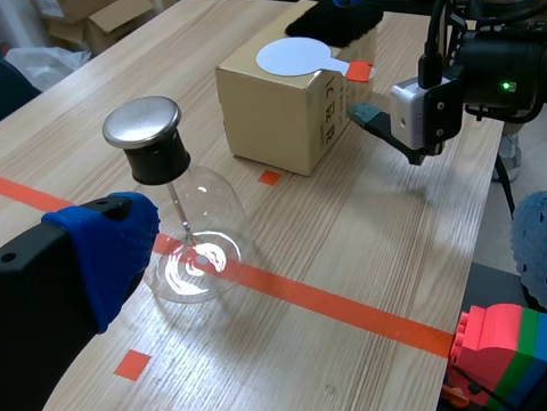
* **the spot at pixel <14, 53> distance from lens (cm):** 195.1
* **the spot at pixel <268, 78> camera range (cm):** 39.8
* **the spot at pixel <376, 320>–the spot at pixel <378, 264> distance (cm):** 5.2
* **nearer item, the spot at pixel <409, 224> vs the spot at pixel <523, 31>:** spot at pixel <523, 31>
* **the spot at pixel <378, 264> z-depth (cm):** 36.8
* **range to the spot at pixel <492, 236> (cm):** 126.1
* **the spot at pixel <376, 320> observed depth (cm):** 33.2
